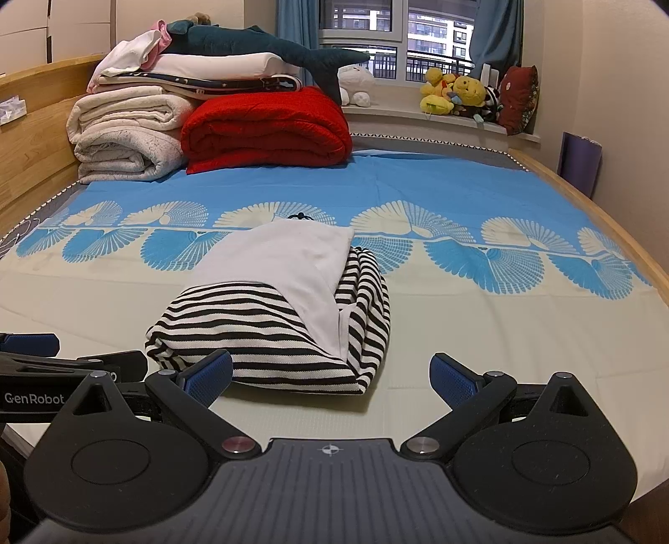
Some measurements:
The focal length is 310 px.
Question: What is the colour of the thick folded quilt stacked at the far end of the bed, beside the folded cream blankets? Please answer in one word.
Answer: Red

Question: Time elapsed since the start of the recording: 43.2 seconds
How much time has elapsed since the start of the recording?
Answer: 43.2 seconds

Question: Next: the white cloth @ (292, 259) or the spot at pixel (248, 363), which is closer to the camera?
Answer: The spot at pixel (248, 363)

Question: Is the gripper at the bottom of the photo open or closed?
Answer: The gripper is open, with its two jaws set well apart.

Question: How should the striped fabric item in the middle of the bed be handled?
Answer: It should be grasped gently by a fold of the fabric and lifted slowly so that it does not snag.

Question: The bed sheet @ (501, 317) from the folded black-and-white striped garment @ (268, 329), distance? Roughly is fine.
Answer: 34 centimetres

Question: ok so the bed sheet @ (501, 317) and the folded black-and-white striped garment @ (268, 329), which one is further away from the camera in this shot
Answer: The bed sheet

Question: how far away is the white cloth @ (292, 259) from the spot at pixel (336, 206)
Roughly is fine.
Answer: 37 centimetres

